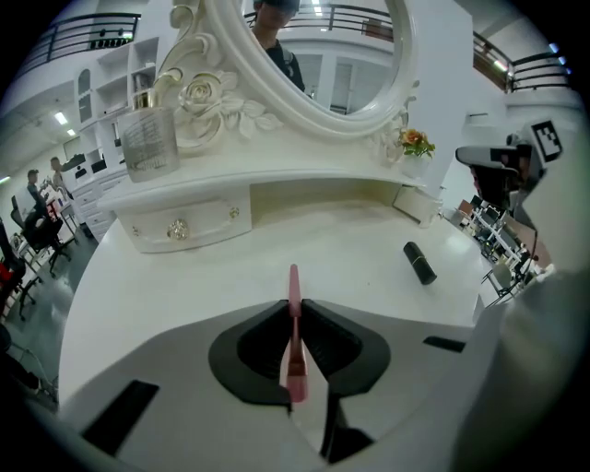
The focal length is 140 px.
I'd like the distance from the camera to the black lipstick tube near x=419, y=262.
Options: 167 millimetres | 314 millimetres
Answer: 167 millimetres
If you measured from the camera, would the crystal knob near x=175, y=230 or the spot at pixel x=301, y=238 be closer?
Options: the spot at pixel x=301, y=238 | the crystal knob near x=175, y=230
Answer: the crystal knob near x=175, y=230
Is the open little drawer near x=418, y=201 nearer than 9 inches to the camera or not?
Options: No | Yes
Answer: No
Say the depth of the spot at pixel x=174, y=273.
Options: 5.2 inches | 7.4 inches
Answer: 5.2 inches
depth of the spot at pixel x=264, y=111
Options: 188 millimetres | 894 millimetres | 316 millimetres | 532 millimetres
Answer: 188 millimetres
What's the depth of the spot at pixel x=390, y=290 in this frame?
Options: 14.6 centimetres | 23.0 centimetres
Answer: 14.6 centimetres
